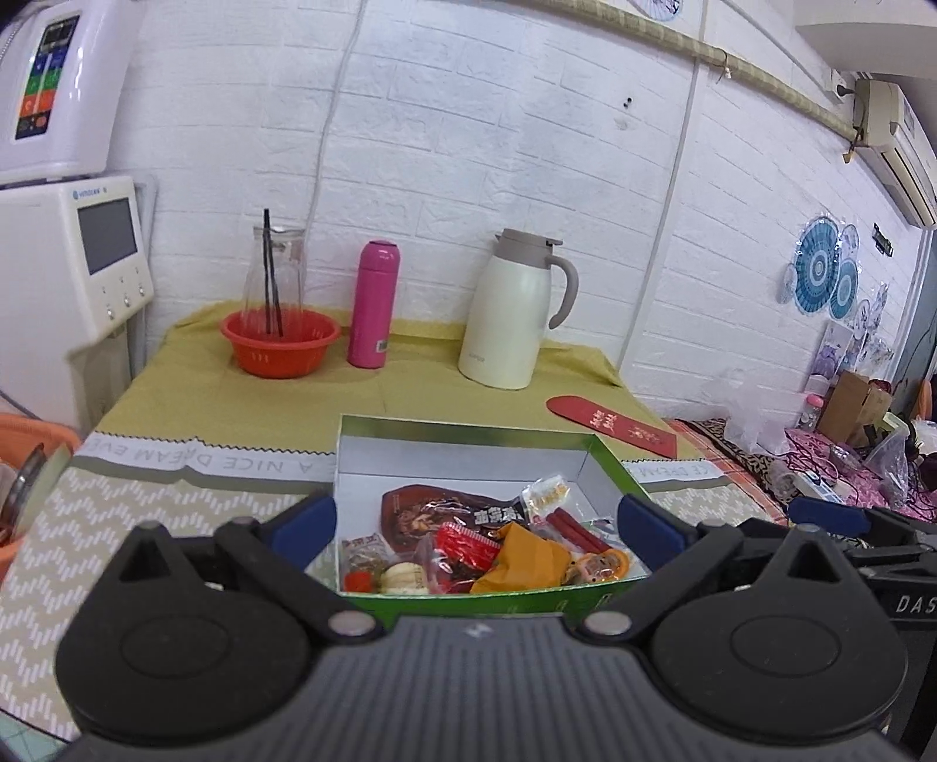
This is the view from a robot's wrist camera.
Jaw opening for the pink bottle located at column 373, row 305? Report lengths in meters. 0.062
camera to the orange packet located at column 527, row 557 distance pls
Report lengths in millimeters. 307
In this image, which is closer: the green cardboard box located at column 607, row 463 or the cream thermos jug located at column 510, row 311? green cardboard box
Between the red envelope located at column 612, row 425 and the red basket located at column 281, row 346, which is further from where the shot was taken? red envelope
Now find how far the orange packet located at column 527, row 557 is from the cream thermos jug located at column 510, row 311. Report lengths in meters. 0.459
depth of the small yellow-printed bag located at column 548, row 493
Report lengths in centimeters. 40.7
